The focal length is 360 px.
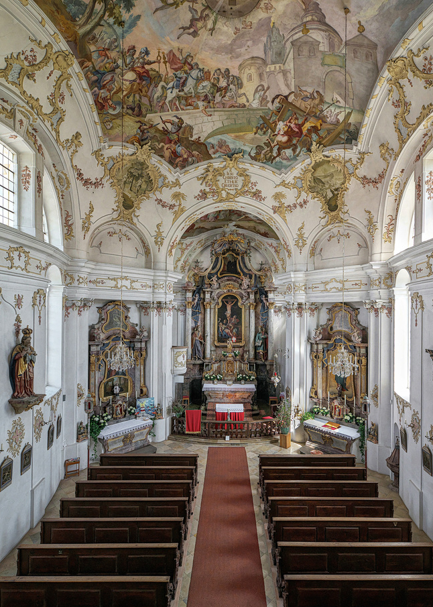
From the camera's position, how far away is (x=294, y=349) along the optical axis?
15430 millimetres

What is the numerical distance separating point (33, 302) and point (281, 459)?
8.14m

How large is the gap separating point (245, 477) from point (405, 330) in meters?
7.16

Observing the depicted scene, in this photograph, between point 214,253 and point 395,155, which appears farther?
point 214,253

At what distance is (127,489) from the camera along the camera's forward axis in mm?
8554

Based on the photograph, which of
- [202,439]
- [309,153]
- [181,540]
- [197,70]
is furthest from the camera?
[202,439]

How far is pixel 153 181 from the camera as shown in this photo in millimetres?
13646

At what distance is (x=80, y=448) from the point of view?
12.3 metres

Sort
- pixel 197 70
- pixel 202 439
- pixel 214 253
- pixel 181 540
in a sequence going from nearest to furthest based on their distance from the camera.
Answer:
1. pixel 181 540
2. pixel 197 70
3. pixel 202 439
4. pixel 214 253

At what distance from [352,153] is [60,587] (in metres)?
13.5

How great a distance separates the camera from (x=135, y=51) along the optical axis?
9.80 meters

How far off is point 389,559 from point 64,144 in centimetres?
1255

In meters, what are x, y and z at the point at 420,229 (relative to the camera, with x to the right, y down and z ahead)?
(5.65, -2.04, 9.72)

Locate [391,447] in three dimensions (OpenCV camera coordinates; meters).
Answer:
(5.89, 4.83, 11.97)

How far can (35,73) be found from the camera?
851 centimetres

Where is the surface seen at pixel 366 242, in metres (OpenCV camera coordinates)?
(5.64, -2.29, 13.22)

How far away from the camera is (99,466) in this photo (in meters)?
9.71

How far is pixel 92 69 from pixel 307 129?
6.98 metres

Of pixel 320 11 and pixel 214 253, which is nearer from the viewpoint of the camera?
pixel 320 11

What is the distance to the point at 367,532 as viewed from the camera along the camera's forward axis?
6.84m

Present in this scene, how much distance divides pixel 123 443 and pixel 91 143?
34.9 feet

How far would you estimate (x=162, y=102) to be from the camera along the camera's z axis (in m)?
11.4
